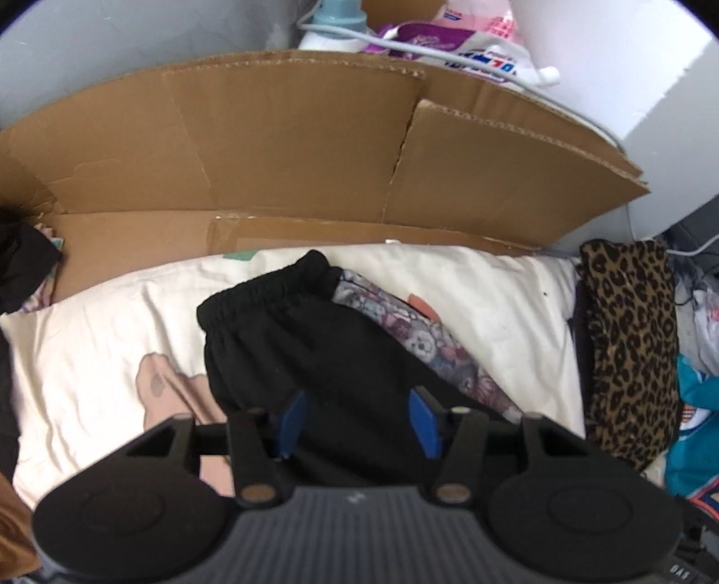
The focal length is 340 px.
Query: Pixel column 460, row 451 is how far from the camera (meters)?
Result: 0.074 meters
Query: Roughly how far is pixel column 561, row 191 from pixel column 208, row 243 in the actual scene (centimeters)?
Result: 41.3 centimeters
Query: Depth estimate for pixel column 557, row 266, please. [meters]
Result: 0.400 meters
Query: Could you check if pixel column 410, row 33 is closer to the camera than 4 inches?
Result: nope
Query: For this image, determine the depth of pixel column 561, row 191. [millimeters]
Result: 268 millimeters
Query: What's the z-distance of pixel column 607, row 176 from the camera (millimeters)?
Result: 215 millimeters
